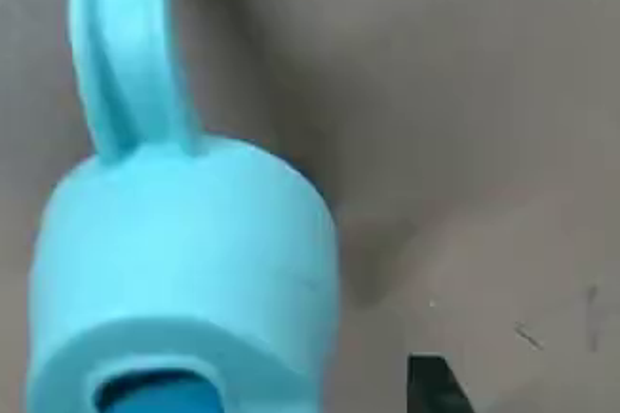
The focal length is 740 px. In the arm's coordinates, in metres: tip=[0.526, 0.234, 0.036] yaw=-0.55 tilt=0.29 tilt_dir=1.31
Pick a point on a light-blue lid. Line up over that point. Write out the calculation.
Light-blue lid: pixel (185, 307)
Where the gripper would land: (201, 369)
Error right in the image ≈ 0.003 m
Error up in the image ≈ 0.016 m
Image right, in the arm's axes = (cos(yaw), sin(yaw)) = (cos(-0.55), sin(-0.55)) = (0.853, -0.523)
Image up, in the arm's axes = (-sin(yaw), cos(yaw)) = (0.523, 0.853)
Move = error right · image right + error up · image up = 0.003 · (0.853, -0.523) + 0.016 · (0.523, 0.853) = (0.011, 0.012) m
Goal = tip + move = (0.526, 0.234) + (0.011, 0.012) = (0.537, 0.246) m
Length of the move = √(0.011² + 0.012²) = 0.016 m
Already lined up (within 0.02 m)? 0.016 < 0.02, so yes
